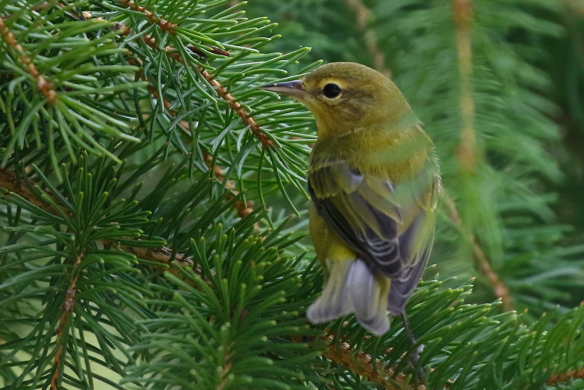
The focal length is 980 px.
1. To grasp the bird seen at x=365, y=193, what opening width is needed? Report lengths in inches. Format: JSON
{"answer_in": 2}
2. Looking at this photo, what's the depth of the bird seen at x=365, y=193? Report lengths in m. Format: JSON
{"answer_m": 0.36}
